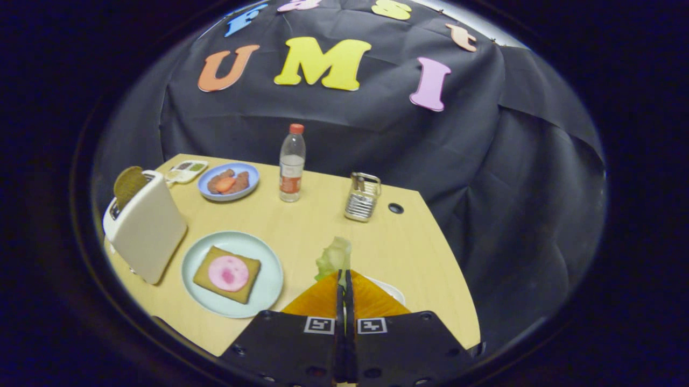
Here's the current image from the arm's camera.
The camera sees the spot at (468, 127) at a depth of 61.4 cm.
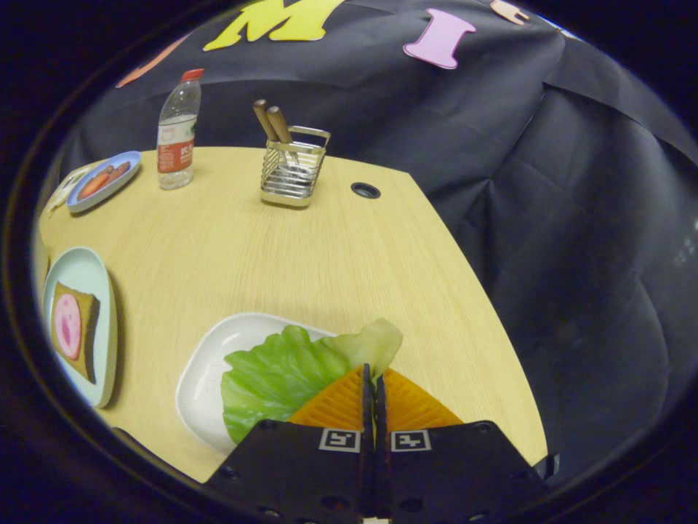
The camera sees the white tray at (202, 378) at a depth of 12.4 cm.
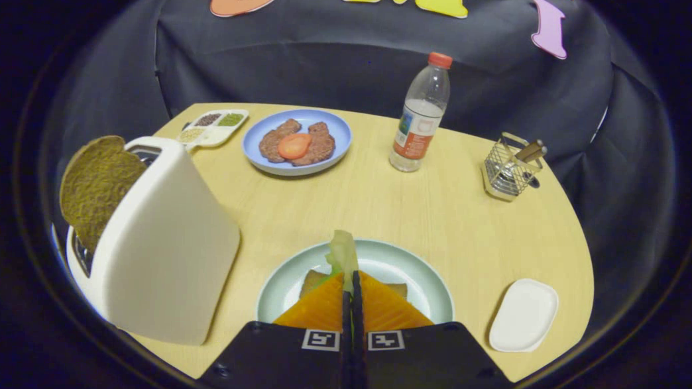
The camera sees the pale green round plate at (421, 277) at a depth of 21.3 cm.
